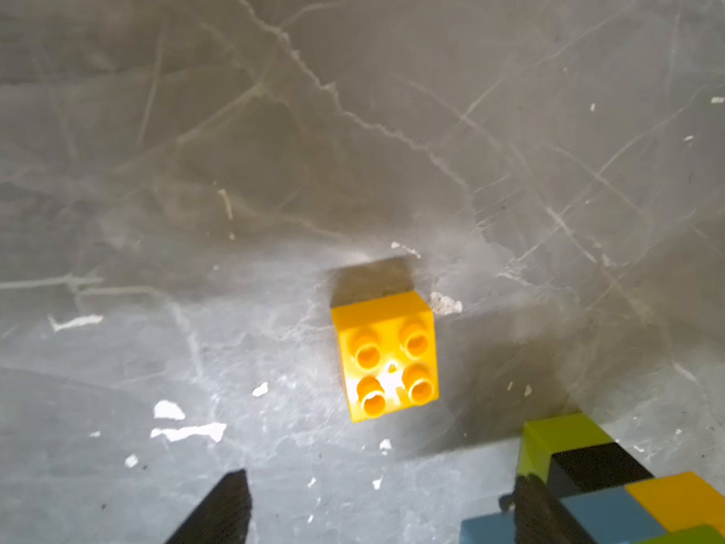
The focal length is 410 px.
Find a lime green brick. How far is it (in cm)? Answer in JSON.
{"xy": [563, 433], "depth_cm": 17.3}
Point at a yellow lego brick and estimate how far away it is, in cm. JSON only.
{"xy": [384, 329], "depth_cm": 12.8}
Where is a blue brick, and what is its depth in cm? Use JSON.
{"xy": [608, 512], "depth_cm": 13.6}
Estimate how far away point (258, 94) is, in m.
0.119
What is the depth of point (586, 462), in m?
0.159
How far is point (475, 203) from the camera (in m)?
0.145
